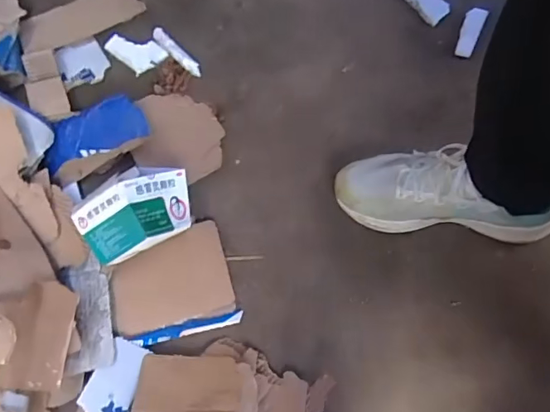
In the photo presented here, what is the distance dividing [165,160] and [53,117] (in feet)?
0.61

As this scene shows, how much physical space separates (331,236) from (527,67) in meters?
0.31

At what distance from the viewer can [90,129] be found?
27.68 inches

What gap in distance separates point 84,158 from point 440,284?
52.5cm

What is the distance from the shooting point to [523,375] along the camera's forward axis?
595 millimetres

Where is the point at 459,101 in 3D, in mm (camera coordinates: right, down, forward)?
(277, -158, 722)

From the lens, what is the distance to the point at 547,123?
516 millimetres

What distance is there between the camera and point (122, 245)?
1.914 feet

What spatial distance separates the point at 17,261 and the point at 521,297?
2.057ft

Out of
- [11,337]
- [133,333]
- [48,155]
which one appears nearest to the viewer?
[11,337]

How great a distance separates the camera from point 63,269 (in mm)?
607

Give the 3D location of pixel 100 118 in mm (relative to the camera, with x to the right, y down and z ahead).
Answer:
(-257, -129, 706)

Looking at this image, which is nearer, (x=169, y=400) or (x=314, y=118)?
(x=169, y=400)

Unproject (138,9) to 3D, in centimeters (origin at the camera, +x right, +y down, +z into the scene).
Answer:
(-22.8, -32.9, 80.2)

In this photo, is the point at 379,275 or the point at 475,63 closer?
the point at 379,275

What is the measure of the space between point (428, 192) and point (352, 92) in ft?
0.75

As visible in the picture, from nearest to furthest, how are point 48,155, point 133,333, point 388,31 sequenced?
point 133,333 → point 48,155 → point 388,31

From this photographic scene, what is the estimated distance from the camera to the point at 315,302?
2.035ft

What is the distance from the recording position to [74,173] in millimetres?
686

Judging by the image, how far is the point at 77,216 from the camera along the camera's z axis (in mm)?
588

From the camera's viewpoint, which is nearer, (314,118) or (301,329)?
(301,329)

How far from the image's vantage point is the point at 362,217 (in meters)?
0.65

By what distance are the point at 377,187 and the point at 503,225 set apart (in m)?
0.17
